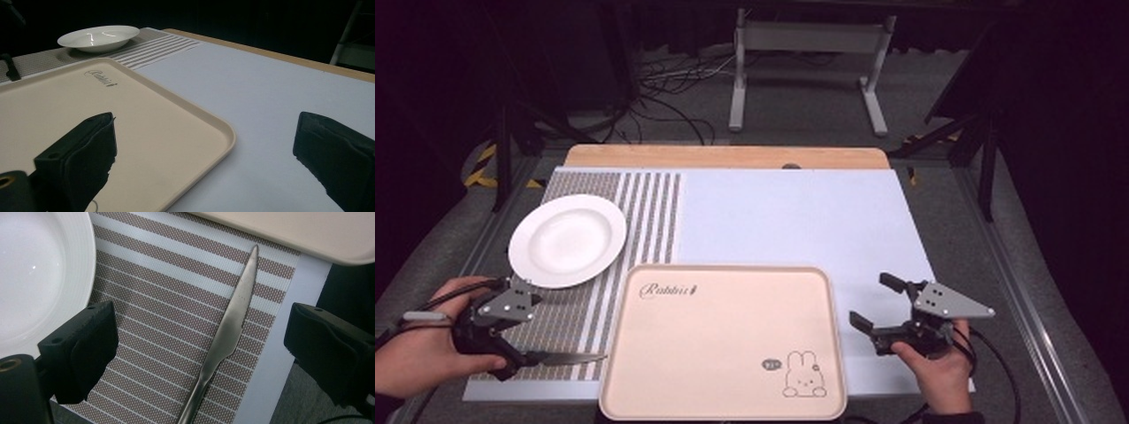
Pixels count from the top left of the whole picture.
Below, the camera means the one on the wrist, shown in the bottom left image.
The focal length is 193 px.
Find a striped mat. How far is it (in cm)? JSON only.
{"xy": [168, 344], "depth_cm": 17.6}
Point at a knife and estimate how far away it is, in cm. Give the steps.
Location: (230, 331)
Endpoints: (216, 334), (237, 343)
Span in pixels = sqrt((237 - 216)**2 + (343 - 334)**2) = 23 px
Physical span ~ 2.0 cm
Depth = focal length * physical span / span in pixels = 193 * 2.0 / 23 = 16.8 cm
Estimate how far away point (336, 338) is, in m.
0.068
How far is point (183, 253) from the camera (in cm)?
18.0
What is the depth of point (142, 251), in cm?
18.5
